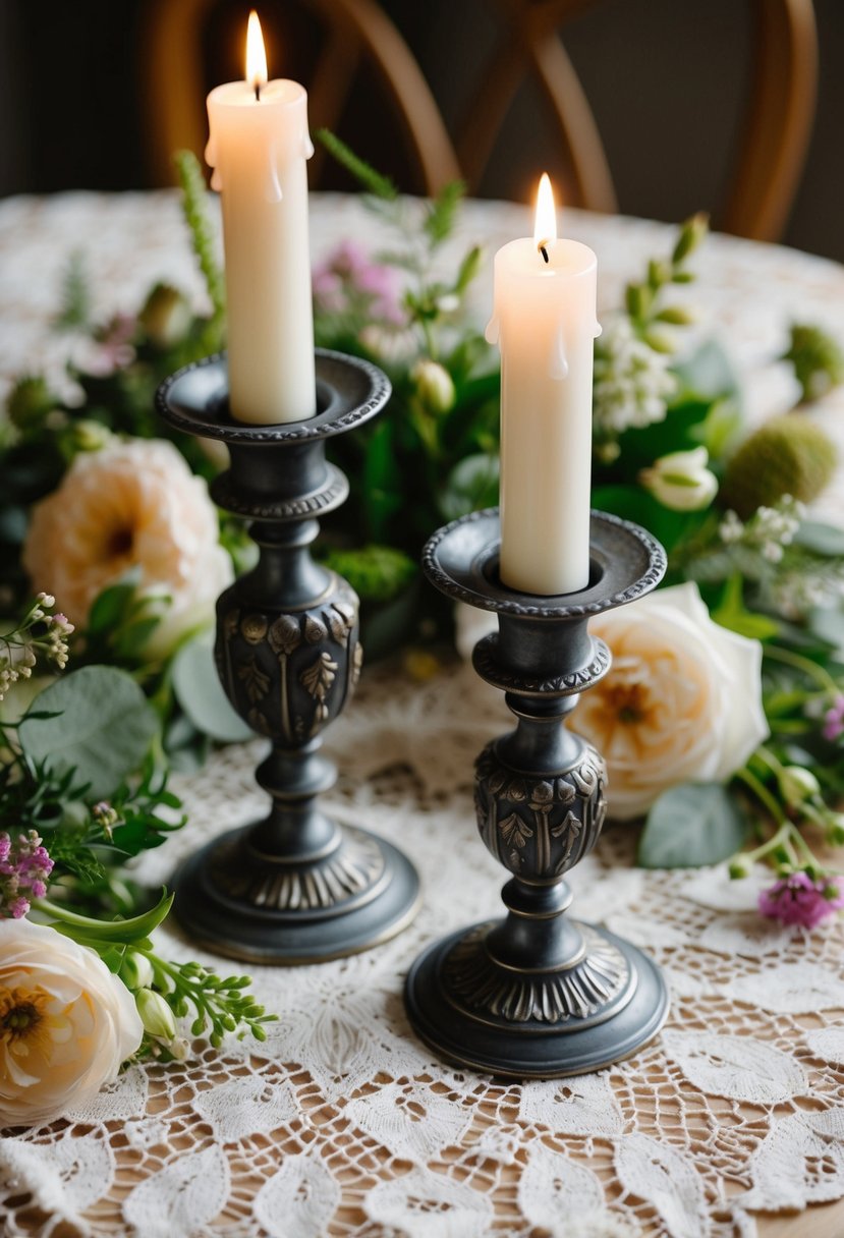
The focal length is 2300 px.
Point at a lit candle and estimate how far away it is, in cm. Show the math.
Pixel: (546, 405)
Opposite edges: (546, 178), (546, 591)
Apparent span = 591 − 178 = 413 px
Physical span ≈ 10.8 cm
Distance from the camera = focal length × physical span / apparent span = 2300 × 10.8 / 413 = 60.1 cm
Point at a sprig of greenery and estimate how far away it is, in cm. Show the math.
Pixel: (202, 232)
Opposite edges: (183, 151), (220, 332)
Apparent span = √((220 − 183)² + (332 − 151)²) = 185 px
Physical span ≈ 6.6 cm
Distance from the camera = focal length × physical span / apparent span = 2300 × 6.6 / 185 = 82.1 cm
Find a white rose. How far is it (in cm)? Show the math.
Pixel: (661, 694)
Opposite edges: (460, 603), (760, 741)
Apparent span = √((760 − 460)² + (741 − 603)²) = 330 px
Physical span ≈ 10.6 cm
Distance from the camera = focal length × physical span / apparent span = 2300 × 10.6 / 330 = 73.9 cm
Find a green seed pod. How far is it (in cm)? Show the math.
Pixel: (779, 465)
Opposite edges: (721, 499), (828, 436)
Apparent span = √((828 − 721)² + (499 − 436)²) = 124 px
Physical span ≈ 4.6 cm
Distance from the camera = focal length × physical span / apparent span = 2300 × 4.6 / 124 = 85.3 cm
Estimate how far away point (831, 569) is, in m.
0.813
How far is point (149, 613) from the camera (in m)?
0.773
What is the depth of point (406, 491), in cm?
85.0
